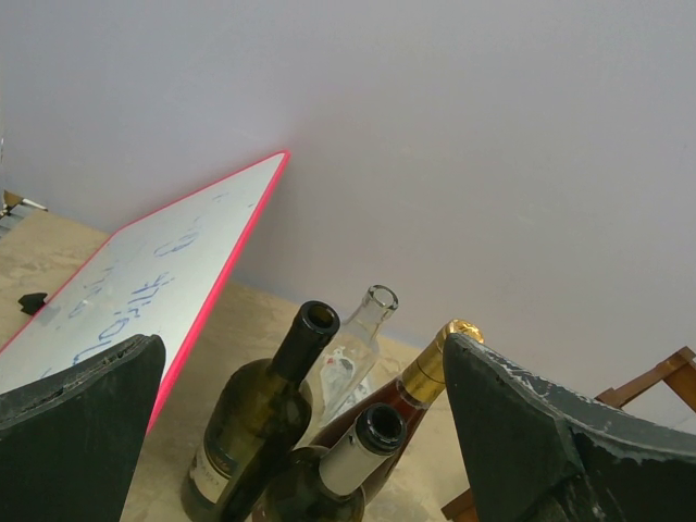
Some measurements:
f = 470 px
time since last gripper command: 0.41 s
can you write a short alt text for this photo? a gripper's view of a few glass bottles standing near a whiteboard with blue writing, against a plain wall.
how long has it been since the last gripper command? 0.41 s
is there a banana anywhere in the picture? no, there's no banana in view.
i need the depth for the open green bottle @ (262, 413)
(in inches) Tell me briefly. The open green bottle @ (262, 413) sits about 13.5 in away.
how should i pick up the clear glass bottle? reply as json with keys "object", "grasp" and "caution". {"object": "clear glass bottle", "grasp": "close gently around the neck and lift straight up", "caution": "it's glass and close to other bottles, so move slowly and avoid knocking them"}
